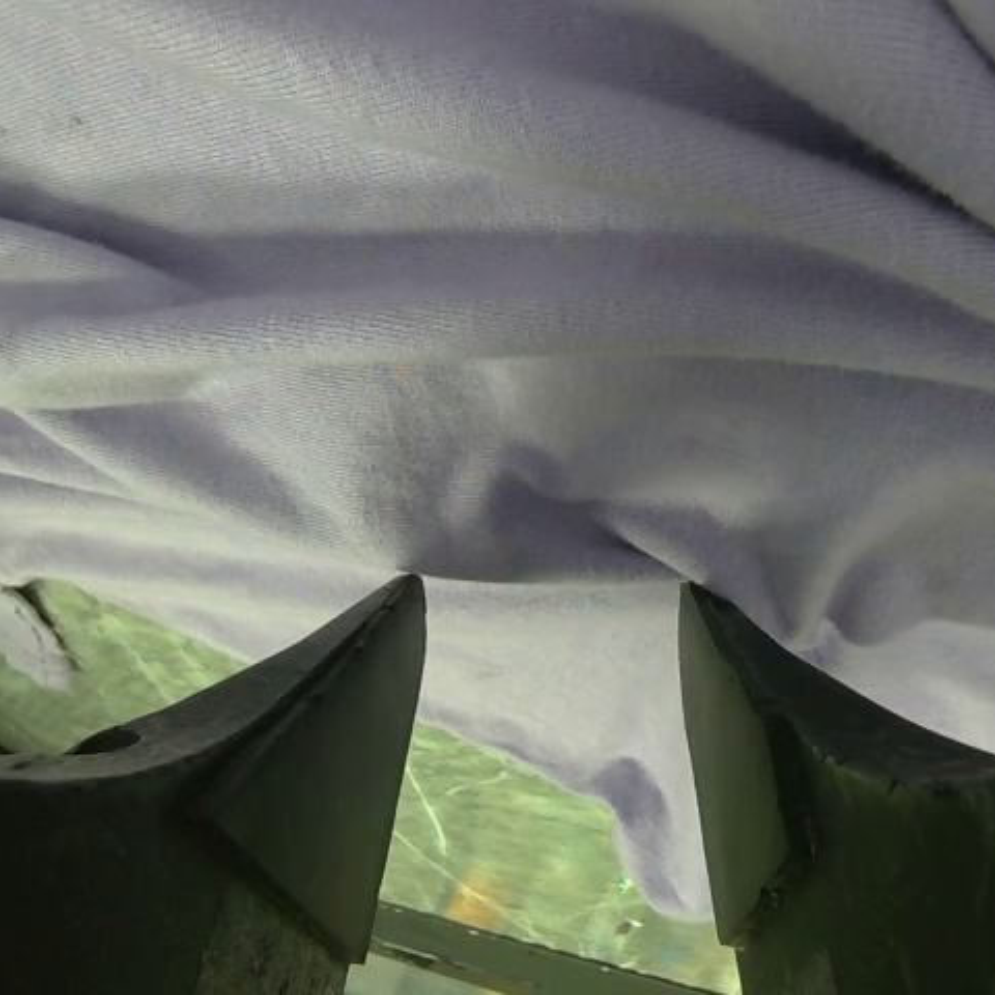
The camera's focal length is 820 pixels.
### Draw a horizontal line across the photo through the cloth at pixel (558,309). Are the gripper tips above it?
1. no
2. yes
1

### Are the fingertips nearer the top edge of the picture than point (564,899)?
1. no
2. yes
2

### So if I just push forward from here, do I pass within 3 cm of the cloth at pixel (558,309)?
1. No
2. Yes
1

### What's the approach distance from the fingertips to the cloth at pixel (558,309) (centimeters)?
0.9 cm

